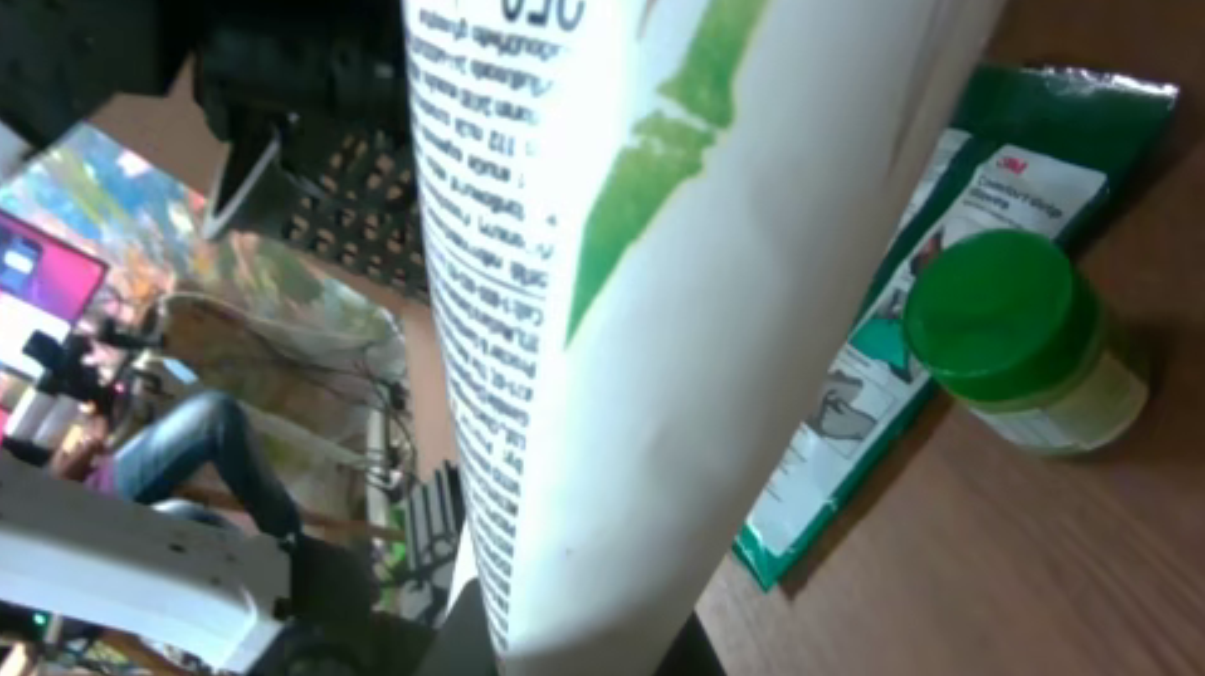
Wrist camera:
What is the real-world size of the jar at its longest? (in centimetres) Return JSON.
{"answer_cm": 10.2}
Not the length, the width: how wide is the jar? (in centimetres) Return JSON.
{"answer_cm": 6.0}
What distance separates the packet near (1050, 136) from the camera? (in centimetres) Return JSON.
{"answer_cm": 41.1}
